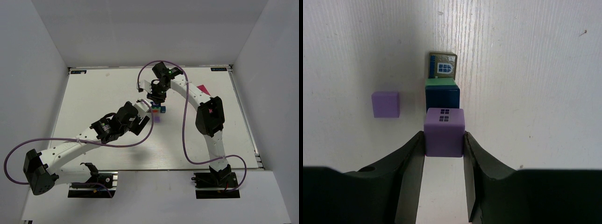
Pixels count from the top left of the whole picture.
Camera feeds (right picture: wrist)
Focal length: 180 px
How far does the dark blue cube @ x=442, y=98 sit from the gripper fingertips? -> 3.3 centimetres
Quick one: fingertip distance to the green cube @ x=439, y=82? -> 5.4 centimetres
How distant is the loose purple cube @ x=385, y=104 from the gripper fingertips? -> 10.4 centimetres
